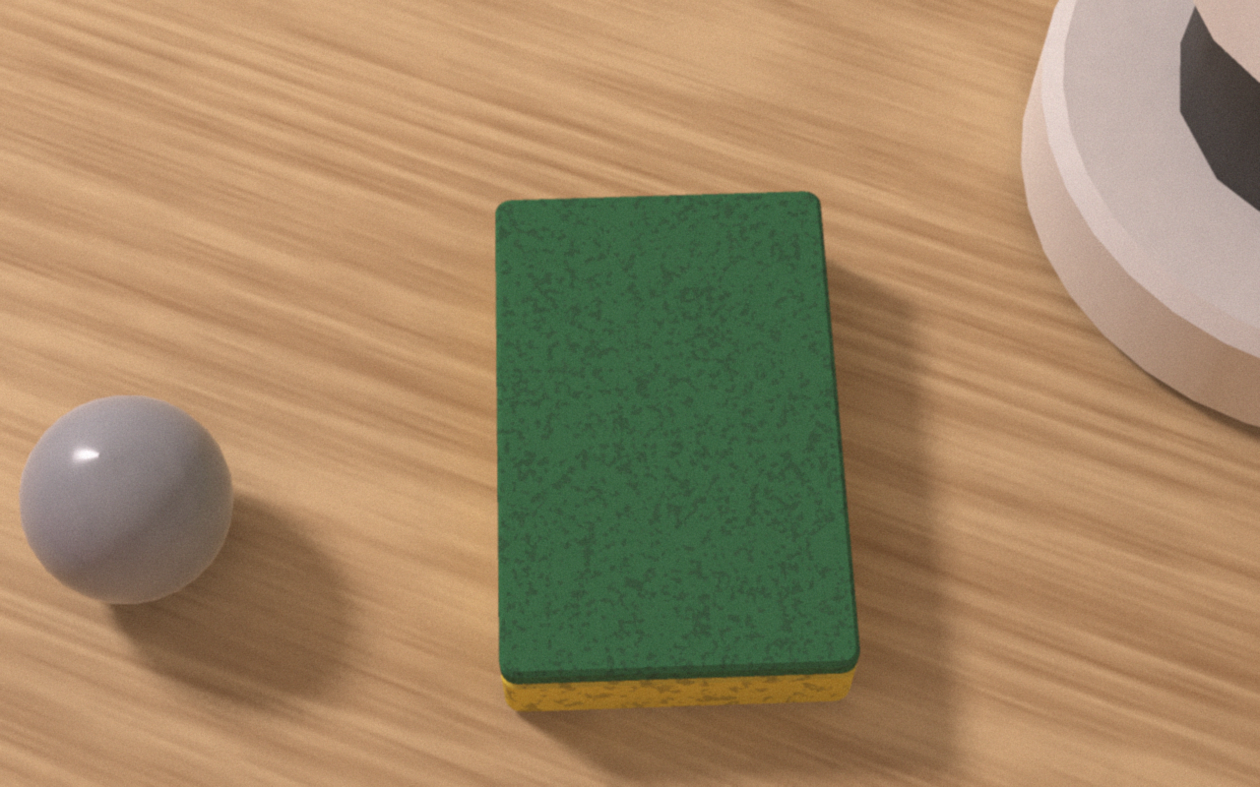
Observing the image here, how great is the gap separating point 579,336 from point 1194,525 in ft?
0.45

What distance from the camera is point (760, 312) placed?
450 mm

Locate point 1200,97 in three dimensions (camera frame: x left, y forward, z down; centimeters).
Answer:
(-12.1, 44.9, -6.3)

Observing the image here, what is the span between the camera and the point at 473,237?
48.7cm

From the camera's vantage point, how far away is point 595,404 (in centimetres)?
44.1

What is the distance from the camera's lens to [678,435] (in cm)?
43.8

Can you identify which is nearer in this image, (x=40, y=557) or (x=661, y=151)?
(x=40, y=557)

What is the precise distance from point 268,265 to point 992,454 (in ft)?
0.55

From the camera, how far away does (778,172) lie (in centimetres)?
49.5

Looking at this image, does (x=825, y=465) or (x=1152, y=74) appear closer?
(x=825, y=465)

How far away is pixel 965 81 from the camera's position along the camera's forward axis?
0.51 m

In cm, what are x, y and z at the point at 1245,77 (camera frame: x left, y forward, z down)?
(-12.4, 42.6, -6.4)

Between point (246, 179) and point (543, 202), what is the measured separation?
78 millimetres

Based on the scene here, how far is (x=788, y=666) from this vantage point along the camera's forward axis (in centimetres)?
41.6

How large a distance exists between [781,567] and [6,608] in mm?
163

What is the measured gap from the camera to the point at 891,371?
18.57 inches

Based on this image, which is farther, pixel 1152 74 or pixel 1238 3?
pixel 1152 74
